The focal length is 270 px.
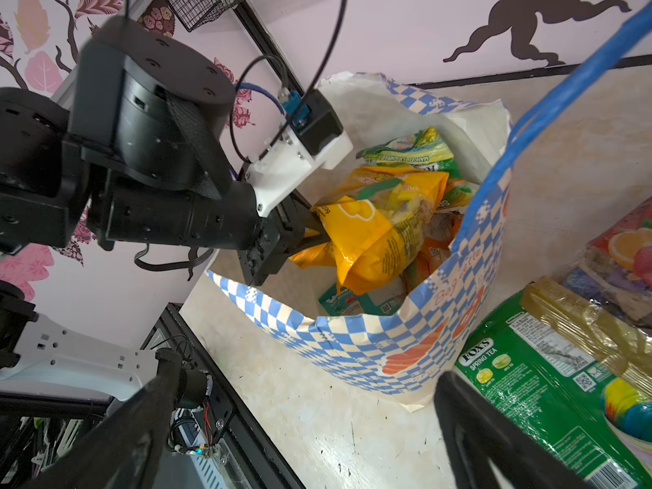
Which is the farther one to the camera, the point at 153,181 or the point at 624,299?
the point at 624,299

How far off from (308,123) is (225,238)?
0.106m

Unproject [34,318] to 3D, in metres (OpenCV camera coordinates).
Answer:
(-0.350, 0.083, 0.302)

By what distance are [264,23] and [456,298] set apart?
83.6cm

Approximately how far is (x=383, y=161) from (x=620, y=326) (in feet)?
0.836

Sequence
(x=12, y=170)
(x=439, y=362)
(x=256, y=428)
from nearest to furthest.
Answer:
(x=12, y=170)
(x=439, y=362)
(x=256, y=428)

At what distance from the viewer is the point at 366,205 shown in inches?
9.94

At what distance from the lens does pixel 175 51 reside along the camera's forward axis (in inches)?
5.84

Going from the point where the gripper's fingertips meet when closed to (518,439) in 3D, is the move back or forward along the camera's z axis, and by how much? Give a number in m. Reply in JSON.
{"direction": "back", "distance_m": 0.025}

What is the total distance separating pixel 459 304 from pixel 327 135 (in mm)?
151

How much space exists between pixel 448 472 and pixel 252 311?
0.290 metres

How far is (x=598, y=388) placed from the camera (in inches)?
11.01

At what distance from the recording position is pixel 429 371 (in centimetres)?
24.4

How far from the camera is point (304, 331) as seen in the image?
185 millimetres

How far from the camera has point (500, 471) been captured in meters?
0.072

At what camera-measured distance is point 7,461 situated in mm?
807

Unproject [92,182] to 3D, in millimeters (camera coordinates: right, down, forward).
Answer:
(-148, -37, 159)

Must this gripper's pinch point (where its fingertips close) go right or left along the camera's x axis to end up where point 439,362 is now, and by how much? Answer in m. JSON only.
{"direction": "right", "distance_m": 0.103}

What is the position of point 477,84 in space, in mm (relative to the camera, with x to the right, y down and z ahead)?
(292, -292, 550)

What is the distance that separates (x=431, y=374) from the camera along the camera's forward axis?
25.4 cm

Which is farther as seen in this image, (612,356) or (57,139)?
(612,356)

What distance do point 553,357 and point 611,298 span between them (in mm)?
73

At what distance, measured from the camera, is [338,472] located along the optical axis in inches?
15.01

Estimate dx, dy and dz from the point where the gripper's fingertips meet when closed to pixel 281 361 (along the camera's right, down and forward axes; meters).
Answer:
(-0.076, 0.148, 0.401)

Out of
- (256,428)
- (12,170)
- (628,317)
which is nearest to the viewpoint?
(12,170)

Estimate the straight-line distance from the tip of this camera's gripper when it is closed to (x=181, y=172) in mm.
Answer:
135

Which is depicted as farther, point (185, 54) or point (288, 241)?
point (288, 241)
